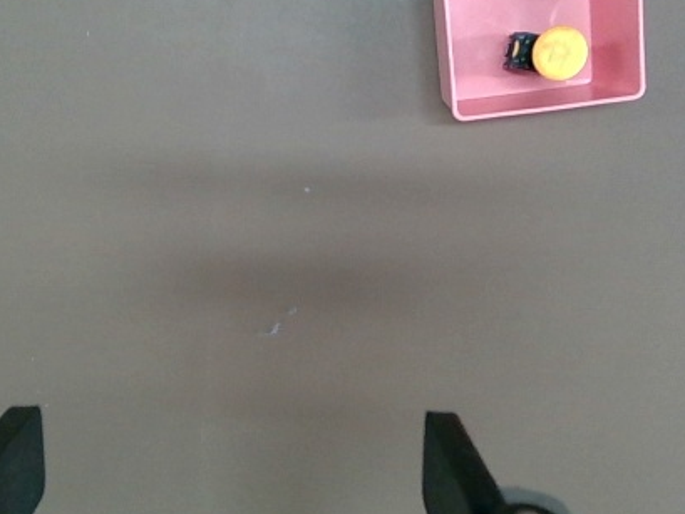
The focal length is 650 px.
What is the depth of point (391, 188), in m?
0.57
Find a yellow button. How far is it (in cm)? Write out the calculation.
Pixel: (558, 54)
Endpoints: (533, 52), (587, 52)
Size in pixels = 587 - 533 = 54 px
Physical size ~ 3.9 cm
Distance from the camera = focal length * physical size / size in pixels = 650 * 3.9 / 54 = 46.9 cm
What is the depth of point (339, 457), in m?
0.62
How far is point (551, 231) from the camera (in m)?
0.57
